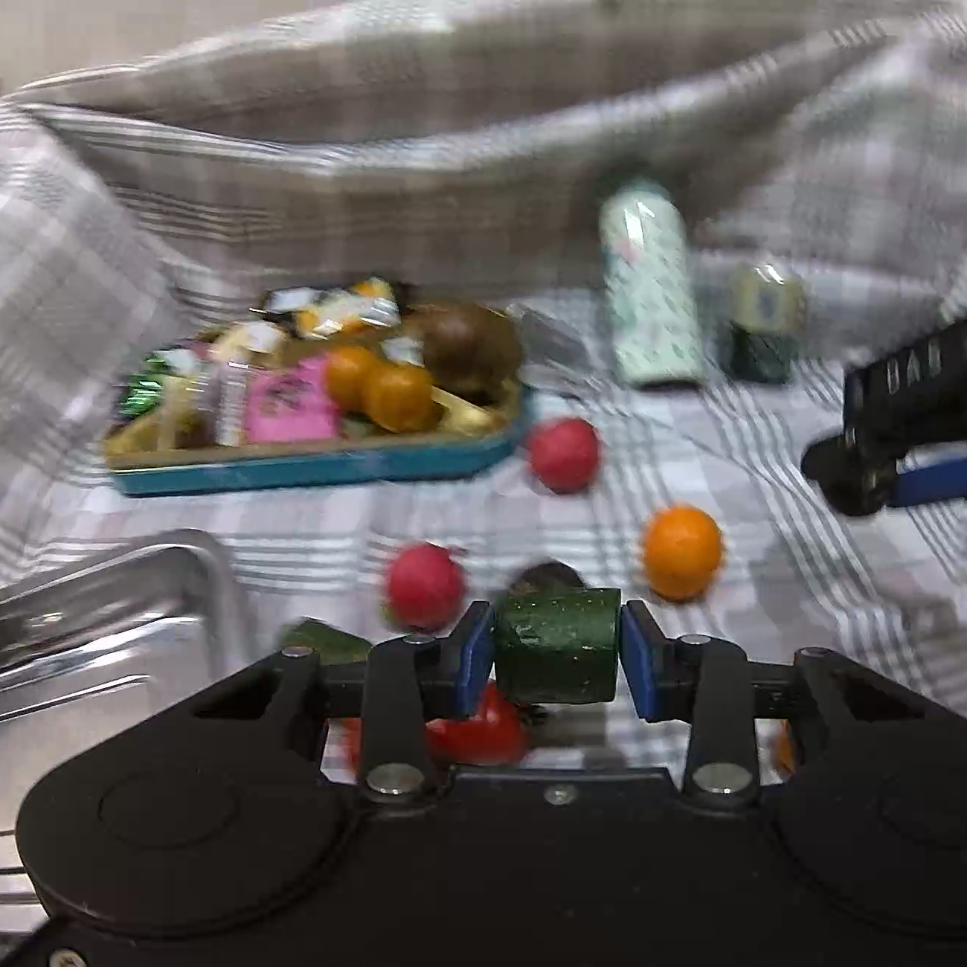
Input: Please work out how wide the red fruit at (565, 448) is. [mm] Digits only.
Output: 37
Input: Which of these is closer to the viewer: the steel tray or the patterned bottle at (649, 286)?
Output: steel tray
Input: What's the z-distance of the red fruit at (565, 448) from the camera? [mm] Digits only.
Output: 290
